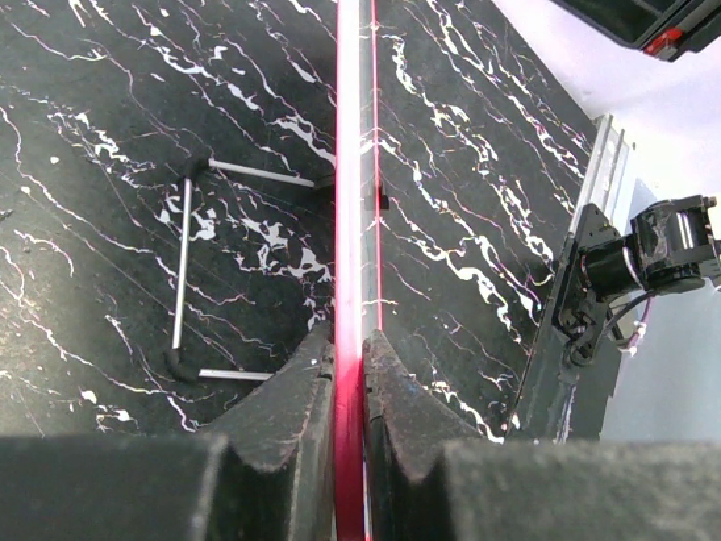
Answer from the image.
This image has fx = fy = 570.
* **farther one between the spot at pixel (13, 83) and the spot at pixel (413, 158):** spot at pixel (413, 158)
* **farther one between the spot at pixel (98, 25) and the spot at pixel (82, 328):** spot at pixel (98, 25)
* **farther one between the spot at pixel (683, 103) and the spot at pixel (61, 132):** spot at pixel (683, 103)
